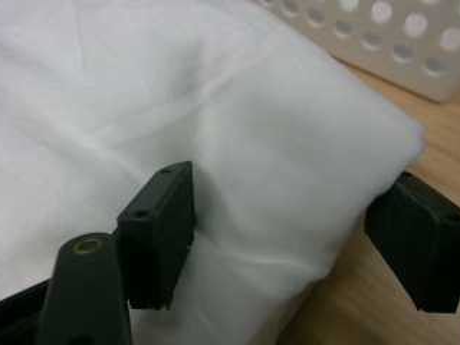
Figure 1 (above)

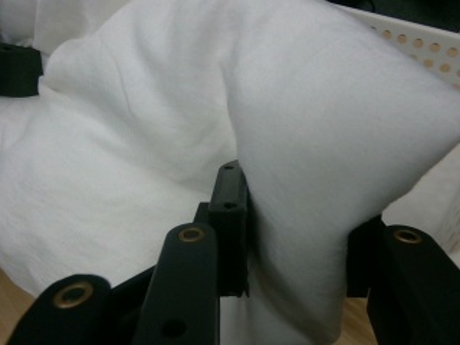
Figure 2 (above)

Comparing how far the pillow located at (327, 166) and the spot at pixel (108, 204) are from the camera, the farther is the spot at pixel (108, 204).
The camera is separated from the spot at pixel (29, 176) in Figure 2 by 13.0 cm.
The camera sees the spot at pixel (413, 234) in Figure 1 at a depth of 7.4 cm.
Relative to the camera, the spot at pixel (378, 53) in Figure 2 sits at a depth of 6.6 cm.
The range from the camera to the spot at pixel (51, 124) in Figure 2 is 14.2 cm.
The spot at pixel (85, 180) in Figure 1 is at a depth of 12.1 cm.
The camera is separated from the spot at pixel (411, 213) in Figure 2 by 24.8 cm.
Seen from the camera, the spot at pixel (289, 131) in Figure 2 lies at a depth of 7.5 cm.
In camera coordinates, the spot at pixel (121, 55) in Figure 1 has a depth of 13.2 cm.
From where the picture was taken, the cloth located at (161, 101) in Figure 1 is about 11.8 cm away.
